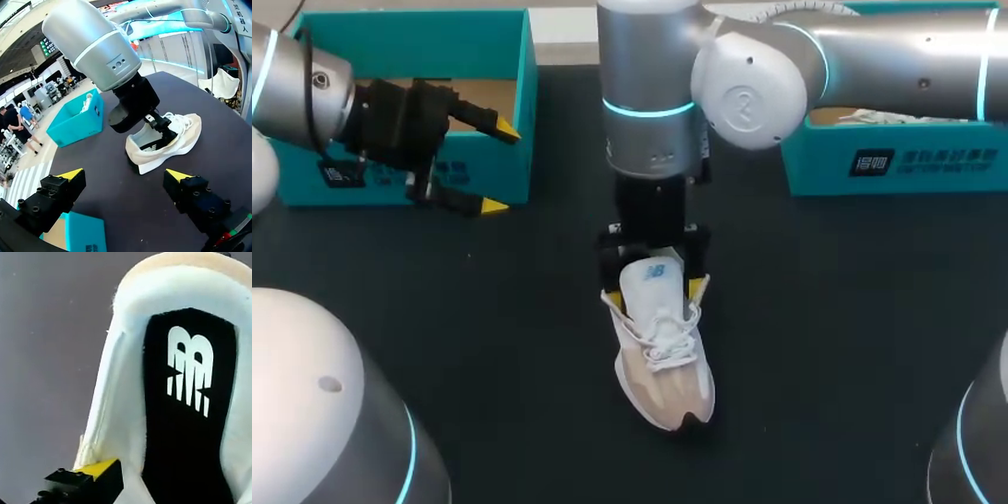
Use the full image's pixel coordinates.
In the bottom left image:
Quick one: depth of the insole located at <189, 432>? Answer in a sentence.
The insole located at <189, 432> appears at a camera distance of 12.6 cm.
How far is the surface at <114, 464> from where the picture was taken? Answer in a sentence.
The distance between the lens and the surface at <114, 464> is 10.0 cm.
Which one is less deep in the scene, the surface at <103, 270> or the surface at <250, 256>? Answer in a sentence.
Weighing the surface at <103, 270> against the surface at <250, 256> for camera distance, the nearer is the surface at <250, 256>.
how far apart the surface at <114, 464> and the insole located at <189, 432>
Answer in a sentence.
Taking depth into account, the surface at <114, 464> and the insole located at <189, 432> are 5.9 cm apart.
